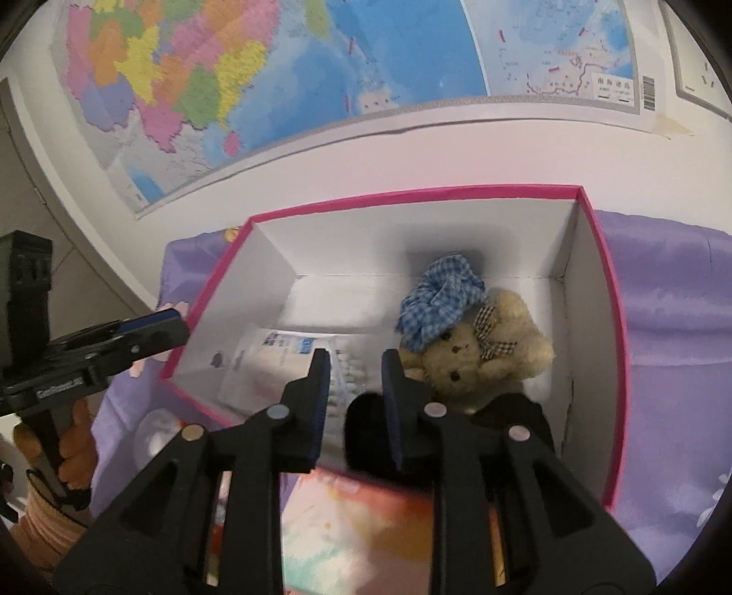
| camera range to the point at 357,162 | 25.1 centimeters |
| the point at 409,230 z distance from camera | 21.3 centimeters |
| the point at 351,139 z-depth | 23.4 centimeters |
